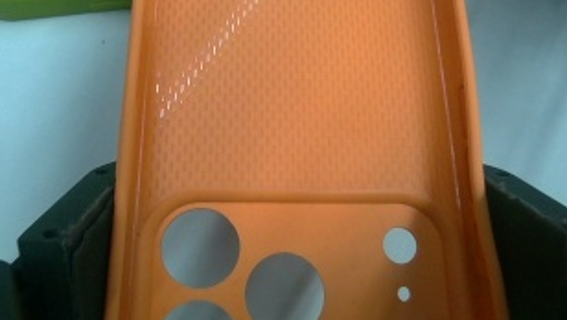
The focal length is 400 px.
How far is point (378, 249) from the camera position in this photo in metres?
0.081

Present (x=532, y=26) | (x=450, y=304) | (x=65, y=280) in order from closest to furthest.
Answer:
(x=65, y=280) < (x=450, y=304) < (x=532, y=26)

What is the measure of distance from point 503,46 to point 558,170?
5.7cm

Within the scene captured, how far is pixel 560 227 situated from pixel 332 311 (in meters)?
0.041

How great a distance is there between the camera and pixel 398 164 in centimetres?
8.5

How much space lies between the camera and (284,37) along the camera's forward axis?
0.088 m

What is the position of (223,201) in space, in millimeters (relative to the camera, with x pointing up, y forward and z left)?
(-8, 79, 12)

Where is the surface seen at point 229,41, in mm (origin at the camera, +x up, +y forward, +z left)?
(26, 87, 12)

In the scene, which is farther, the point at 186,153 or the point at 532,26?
the point at 532,26

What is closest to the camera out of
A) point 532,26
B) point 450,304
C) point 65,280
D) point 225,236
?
point 65,280

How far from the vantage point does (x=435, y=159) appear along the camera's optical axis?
0.085m

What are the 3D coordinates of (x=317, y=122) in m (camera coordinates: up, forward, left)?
(0.008, 0.085, -0.007)

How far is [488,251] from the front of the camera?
77 millimetres

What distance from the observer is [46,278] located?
0.193ft

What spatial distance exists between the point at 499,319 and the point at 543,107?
13.3cm

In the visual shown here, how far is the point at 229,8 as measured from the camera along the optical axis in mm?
89

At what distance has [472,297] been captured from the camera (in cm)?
7.8

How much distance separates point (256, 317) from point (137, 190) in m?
0.082

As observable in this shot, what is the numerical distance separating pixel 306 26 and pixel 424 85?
2.9 centimetres

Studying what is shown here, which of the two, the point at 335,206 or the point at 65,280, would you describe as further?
the point at 335,206

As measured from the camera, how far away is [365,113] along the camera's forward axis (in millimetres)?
86

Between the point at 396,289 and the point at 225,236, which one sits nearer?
the point at 396,289

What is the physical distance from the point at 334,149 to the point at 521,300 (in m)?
0.043
